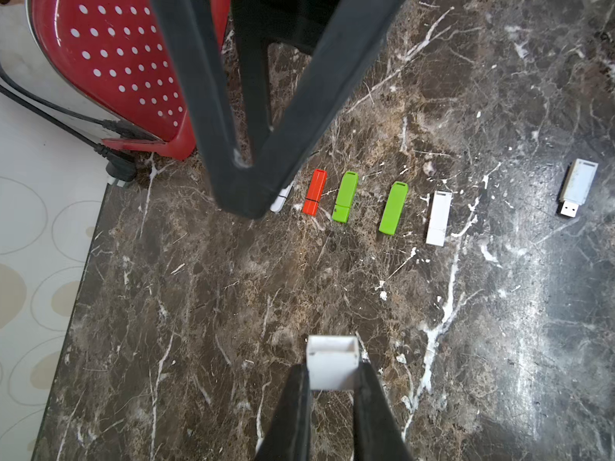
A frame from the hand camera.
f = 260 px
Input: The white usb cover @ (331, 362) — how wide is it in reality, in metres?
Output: 0.018 metres
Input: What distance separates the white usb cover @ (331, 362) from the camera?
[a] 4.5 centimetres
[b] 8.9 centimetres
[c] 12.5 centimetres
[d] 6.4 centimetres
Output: [b] 8.9 centimetres
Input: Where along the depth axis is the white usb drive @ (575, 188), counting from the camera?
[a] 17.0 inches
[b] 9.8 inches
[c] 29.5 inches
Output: [b] 9.8 inches
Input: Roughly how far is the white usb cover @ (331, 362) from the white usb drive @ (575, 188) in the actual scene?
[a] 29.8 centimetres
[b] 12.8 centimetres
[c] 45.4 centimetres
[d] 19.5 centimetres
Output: [a] 29.8 centimetres
